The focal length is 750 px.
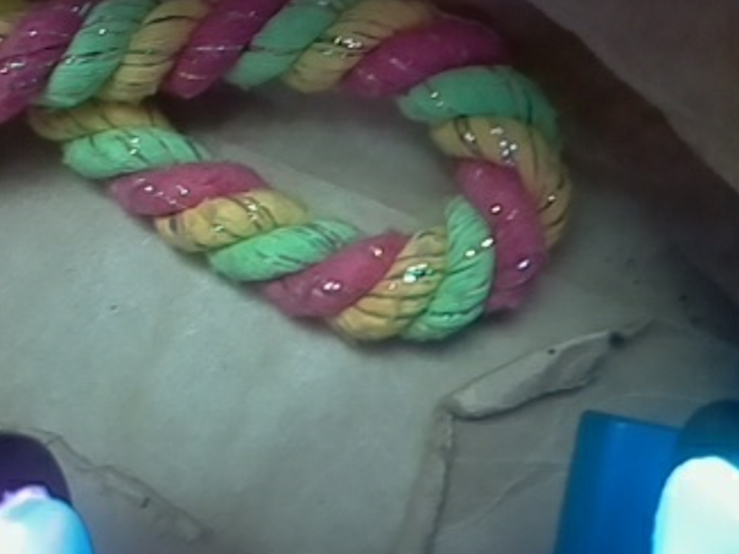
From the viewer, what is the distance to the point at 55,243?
0.434ft

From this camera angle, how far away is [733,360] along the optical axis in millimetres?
134

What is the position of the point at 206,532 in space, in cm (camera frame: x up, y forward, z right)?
(-4.3, 12.6, -2.7)

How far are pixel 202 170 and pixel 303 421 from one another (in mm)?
46

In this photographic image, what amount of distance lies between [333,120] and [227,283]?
35 millimetres

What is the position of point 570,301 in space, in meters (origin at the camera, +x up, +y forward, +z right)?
(-0.004, 0.134, 0.036)

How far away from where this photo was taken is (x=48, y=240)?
5.21 inches

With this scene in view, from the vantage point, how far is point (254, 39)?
11.7cm

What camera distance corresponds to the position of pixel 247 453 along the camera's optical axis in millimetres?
128

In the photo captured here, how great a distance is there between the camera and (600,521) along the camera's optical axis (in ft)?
0.383

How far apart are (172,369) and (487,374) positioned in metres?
0.054

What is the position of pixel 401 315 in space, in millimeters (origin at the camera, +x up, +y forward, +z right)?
(-6, 121, 5)

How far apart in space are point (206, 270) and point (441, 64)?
0.054 metres

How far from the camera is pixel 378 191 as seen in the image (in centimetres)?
13.5

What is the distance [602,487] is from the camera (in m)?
0.118

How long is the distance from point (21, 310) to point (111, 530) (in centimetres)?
4.1

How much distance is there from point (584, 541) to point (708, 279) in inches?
2.06

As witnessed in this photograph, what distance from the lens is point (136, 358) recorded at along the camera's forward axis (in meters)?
0.130
